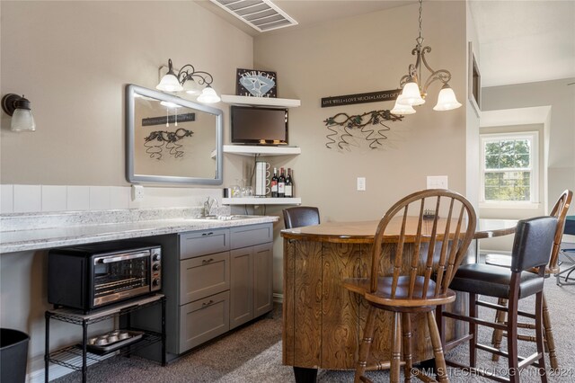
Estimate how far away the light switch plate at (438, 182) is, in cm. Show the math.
Edges: (426, 182), (448, 182)
Physical size ≈ 18.7 cm
Size in the image = 448 - 426 = 22 px
Focal length ≈ 380 px
Depth = focal length × physical size / size in the image = 380 × 18.7 / 22 = 323.0 cm
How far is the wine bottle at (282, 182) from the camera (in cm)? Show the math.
Edges: (282, 167), (281, 197)
Physical size ≈ 29.5 cm
Size in the image = √((282 - 281)² + (197 - 167)²) = 30 px
Depth = focal length × physical size / size in the image = 380 × 29.5 / 30 = 373.7 cm
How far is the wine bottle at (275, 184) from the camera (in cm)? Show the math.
Edges: (275, 167), (273, 197)
Physical size ≈ 29.8 cm
Size in the image = √((275 - 273)² + (197 - 167)²) = 30 px
Depth = focal length × physical size / size in the image = 380 × 29.8 / 30 = 377.5 cm
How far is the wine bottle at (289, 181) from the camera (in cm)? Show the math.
Edges: (290, 168), (289, 197)
Physical size ≈ 29.2 cm
Size in the image = √((290 - 289)² + (197 - 168)²) = 29 px
Depth = focal length × physical size / size in the image = 380 × 29.2 / 29 = 382.6 cm
